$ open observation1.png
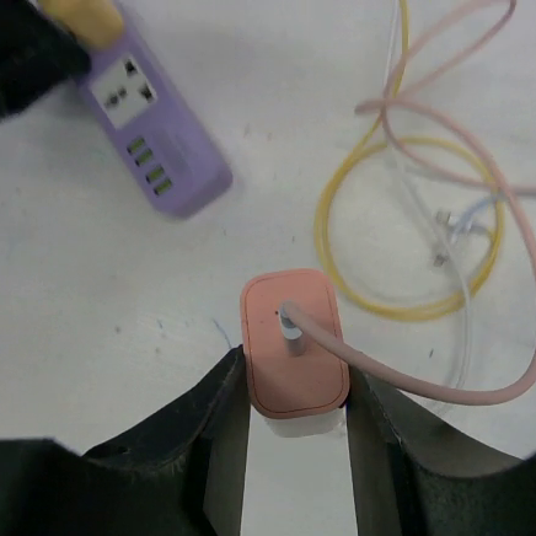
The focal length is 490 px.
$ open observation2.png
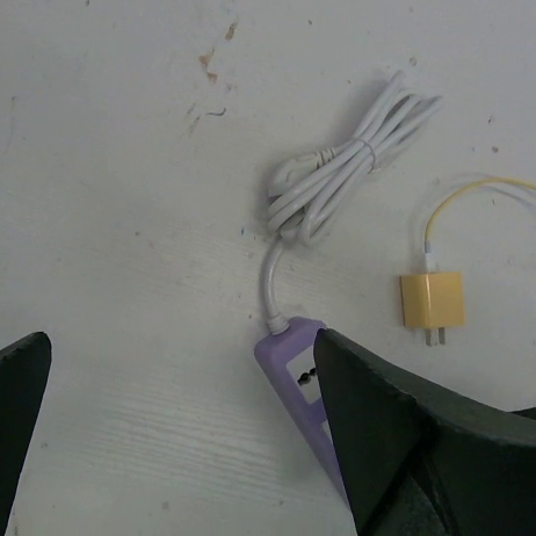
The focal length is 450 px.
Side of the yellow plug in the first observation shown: left.
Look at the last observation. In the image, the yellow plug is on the right.
